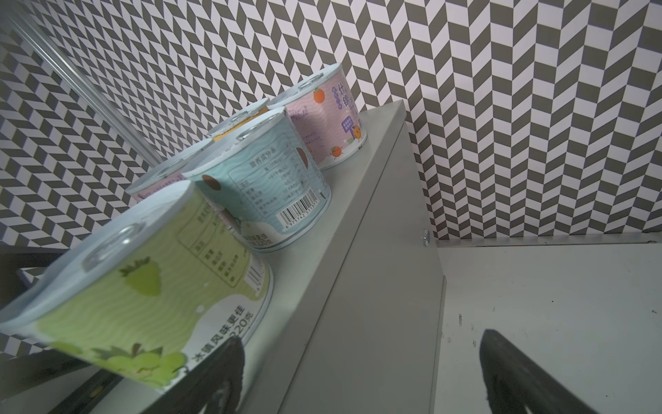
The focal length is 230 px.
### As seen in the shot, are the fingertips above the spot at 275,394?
Yes.

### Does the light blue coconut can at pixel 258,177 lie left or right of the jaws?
Left, as far as I can tell.

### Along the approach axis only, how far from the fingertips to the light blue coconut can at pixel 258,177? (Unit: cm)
It's 6.0 cm.

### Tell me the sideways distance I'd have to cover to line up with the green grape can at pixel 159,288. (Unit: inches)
2.5 in left or so.

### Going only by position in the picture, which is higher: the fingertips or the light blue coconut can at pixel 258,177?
In the picture, the light blue coconut can at pixel 258,177 appears higher than the fingertips.

